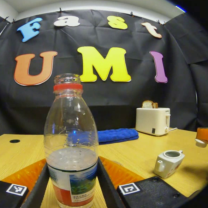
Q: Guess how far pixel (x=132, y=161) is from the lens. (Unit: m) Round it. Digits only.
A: 0.28
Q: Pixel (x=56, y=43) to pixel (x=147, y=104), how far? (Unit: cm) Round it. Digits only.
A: 76
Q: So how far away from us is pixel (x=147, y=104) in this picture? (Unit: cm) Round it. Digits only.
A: 64
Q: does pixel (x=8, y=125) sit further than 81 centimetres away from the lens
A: no
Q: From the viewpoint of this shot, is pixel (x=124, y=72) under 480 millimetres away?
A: no
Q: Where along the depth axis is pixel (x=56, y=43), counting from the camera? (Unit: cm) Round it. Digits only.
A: 66
